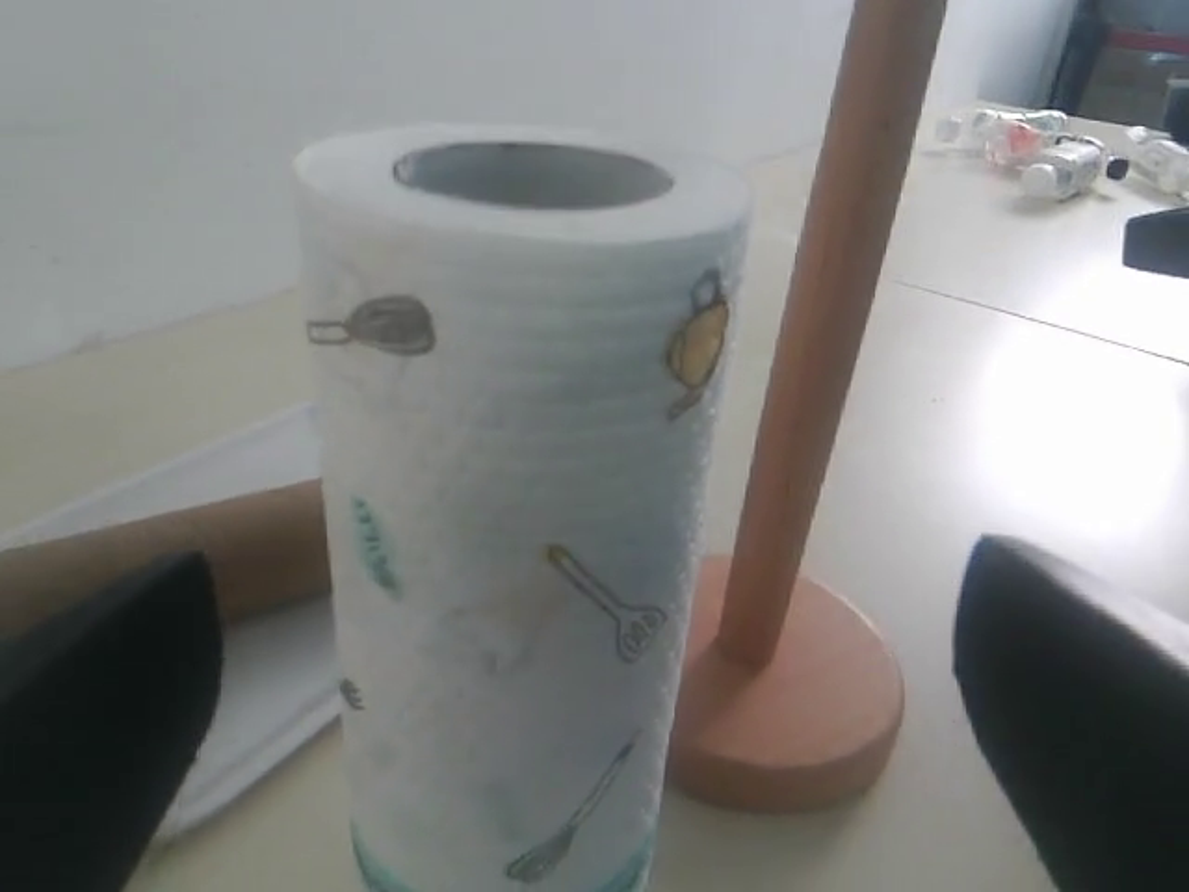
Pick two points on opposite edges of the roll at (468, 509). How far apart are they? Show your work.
True size ≈ 7.1 cm
Edges: (326, 509), (701, 509)
Size in the image = 701 − 326 = 375 px
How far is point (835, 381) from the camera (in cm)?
30.3
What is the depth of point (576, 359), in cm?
14.2
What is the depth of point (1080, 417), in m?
0.633
